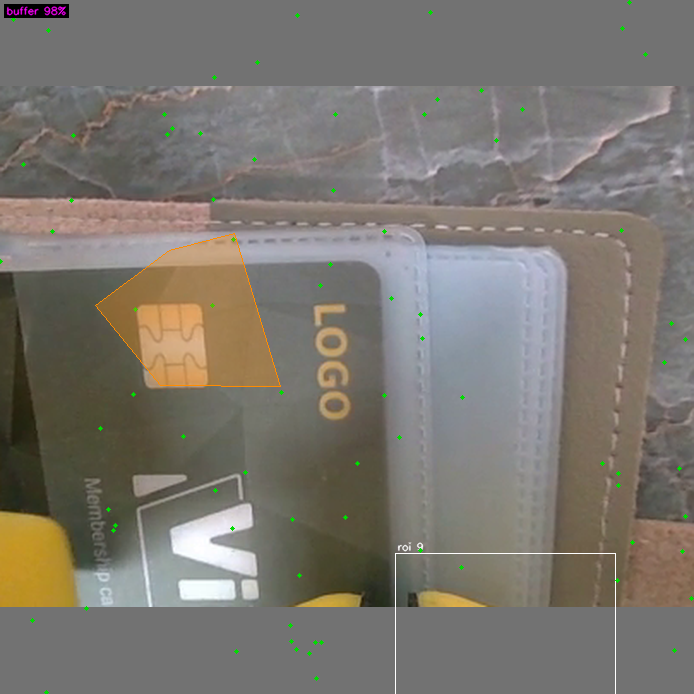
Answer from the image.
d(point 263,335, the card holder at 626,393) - 5 centimeters
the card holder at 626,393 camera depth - 8 centimeters
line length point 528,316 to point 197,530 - 5 centimeters
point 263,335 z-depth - 8 centimeters
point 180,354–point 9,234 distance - 4 centimeters
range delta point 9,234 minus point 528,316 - 2 centimeters
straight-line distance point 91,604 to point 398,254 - 7 centimeters
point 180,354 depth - 9 centimeters
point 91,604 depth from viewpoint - 10 centimeters
